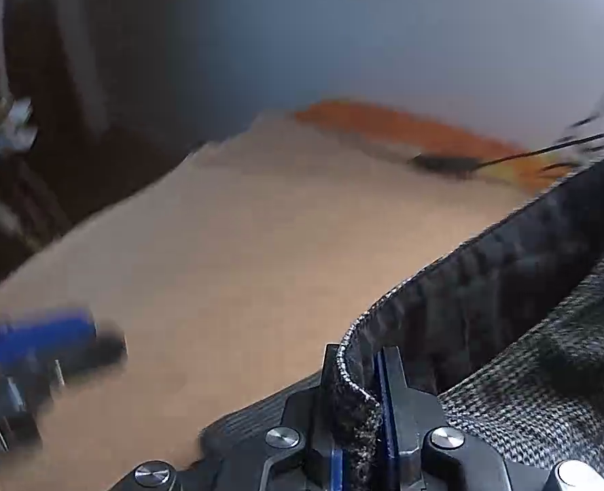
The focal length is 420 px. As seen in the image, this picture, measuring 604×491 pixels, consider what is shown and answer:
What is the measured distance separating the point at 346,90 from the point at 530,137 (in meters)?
0.280

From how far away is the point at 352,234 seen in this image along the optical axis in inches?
13.73

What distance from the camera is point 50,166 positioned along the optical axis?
1.195 m

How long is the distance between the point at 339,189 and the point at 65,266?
0.936 ft

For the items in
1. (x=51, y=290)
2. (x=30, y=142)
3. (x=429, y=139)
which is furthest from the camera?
(x=30, y=142)

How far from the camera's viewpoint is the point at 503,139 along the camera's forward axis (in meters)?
0.443

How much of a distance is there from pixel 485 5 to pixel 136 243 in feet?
1.433

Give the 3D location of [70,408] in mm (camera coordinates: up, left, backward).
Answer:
(-113, 167, -247)

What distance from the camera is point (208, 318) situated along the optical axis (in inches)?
11.77

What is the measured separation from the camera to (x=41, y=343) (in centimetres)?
14.1

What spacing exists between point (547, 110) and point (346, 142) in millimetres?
235

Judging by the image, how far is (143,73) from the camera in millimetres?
1045

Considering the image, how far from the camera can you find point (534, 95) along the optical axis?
384mm

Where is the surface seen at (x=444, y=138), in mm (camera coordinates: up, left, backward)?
(128, -167, -464)

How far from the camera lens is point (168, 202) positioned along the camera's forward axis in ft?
1.393

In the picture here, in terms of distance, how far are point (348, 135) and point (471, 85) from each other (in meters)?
0.160

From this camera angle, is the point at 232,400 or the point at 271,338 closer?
the point at 232,400

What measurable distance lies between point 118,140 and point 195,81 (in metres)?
0.578

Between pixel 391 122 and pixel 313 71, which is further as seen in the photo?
pixel 313 71

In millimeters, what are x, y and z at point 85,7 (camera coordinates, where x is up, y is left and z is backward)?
(796, 768, -1116)

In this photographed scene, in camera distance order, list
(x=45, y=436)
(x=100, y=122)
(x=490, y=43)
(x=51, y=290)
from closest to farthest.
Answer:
(x=45, y=436) < (x=51, y=290) < (x=490, y=43) < (x=100, y=122)

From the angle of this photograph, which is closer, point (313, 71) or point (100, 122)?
point (313, 71)

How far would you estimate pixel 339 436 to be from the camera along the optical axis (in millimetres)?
81
